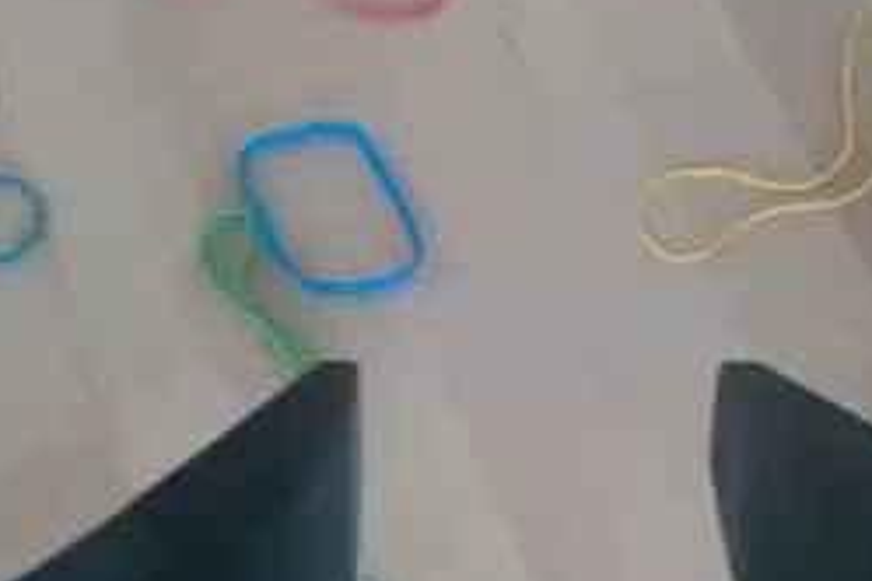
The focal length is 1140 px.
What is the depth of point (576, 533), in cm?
33.6
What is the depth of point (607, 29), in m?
0.387
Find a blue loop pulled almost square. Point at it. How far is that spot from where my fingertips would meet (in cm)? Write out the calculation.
Where the fingertips would meet: at (518, 437), depth: about 10.9 cm
Blue loop pulled almost square: at (330, 131), depth: about 37.2 cm
Forward = object depth - fingertip depth = 37.2 - 10.9 = 26.3 cm
Right of the fingertips: about -3.6 cm
Down from the fingertips: about -5.5 cm
Straight-line distance = sqrt(forward^2 + right^2 + down^2) = sqrt(26.3^2 + (-3.6)^2 + (-5.5)^2) = 27.1 cm
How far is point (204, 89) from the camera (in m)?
0.374
